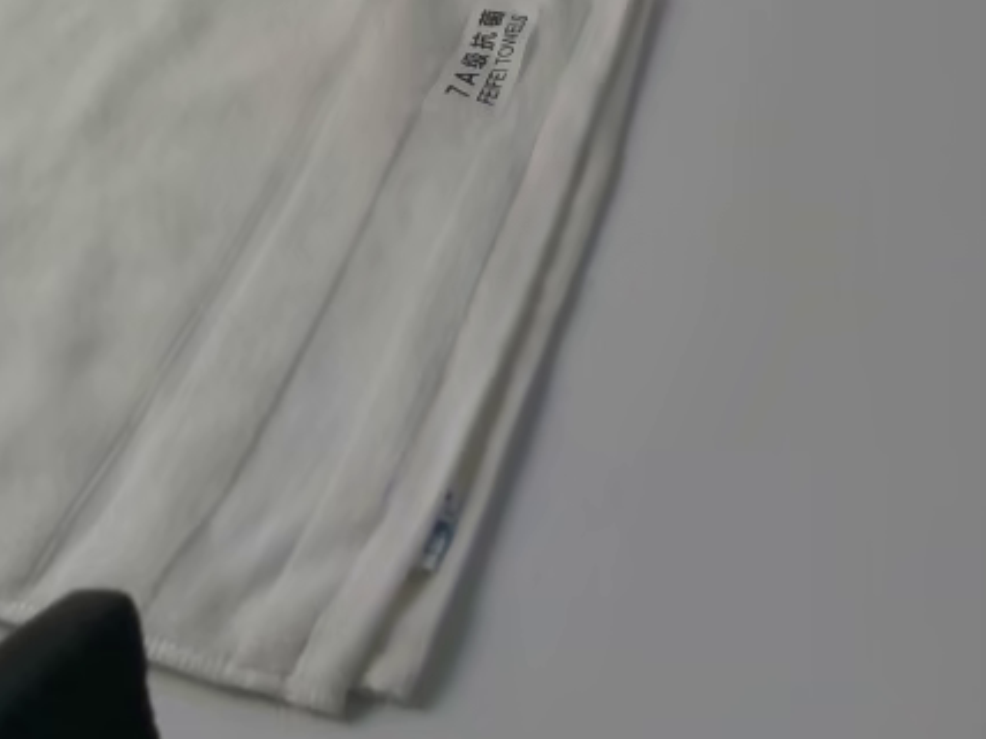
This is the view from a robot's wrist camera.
Question: Is the label over 0.01 m across?
Answer: yes

Question: To bring the towel at (x=256, y=180) to the label, should the robot move it toward the left or the right side of the image?
Answer: right

